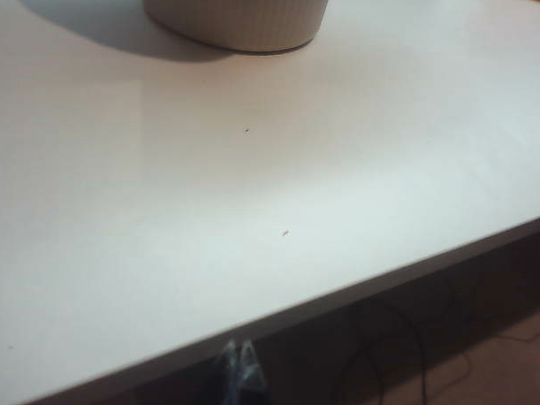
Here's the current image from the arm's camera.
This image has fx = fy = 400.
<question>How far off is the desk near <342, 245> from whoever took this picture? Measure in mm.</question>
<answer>Roughly 239 millimeters.</answer>
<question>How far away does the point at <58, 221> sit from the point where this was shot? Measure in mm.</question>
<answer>Roughly 219 millimeters.</answer>
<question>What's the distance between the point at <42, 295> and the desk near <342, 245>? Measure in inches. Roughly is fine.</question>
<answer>Roughly 6 inches.</answer>
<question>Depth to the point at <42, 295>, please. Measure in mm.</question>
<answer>Roughly 189 millimeters.</answer>
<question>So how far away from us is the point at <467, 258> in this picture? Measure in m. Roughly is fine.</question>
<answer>Roughly 0.27 meters.</answer>
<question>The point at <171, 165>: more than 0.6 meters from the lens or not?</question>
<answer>No.</answer>
